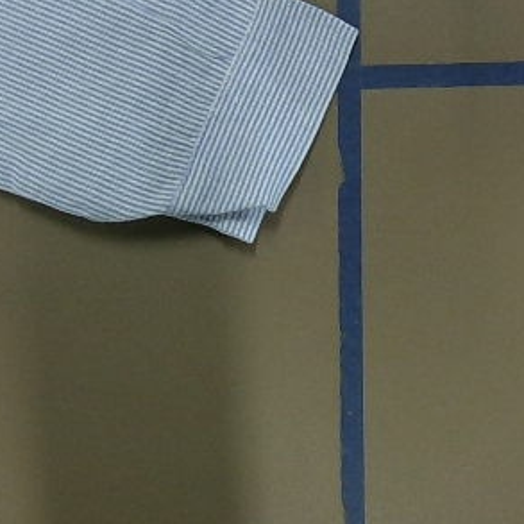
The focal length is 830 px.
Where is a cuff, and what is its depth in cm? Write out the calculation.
Position in the image: (263, 122)
Edges: (218, 229), (313, 7)
Size in pixels = sqrt((313 - 218)^2 + (229 - 7)^2) = 241 px
Real size ≈ 10.1 cm
Depth = focal length * real size / size in pixels = 830 * 10.1 / 241 = 34.8 cm
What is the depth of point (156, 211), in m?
0.337
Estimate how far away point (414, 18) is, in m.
0.347
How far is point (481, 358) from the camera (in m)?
0.348
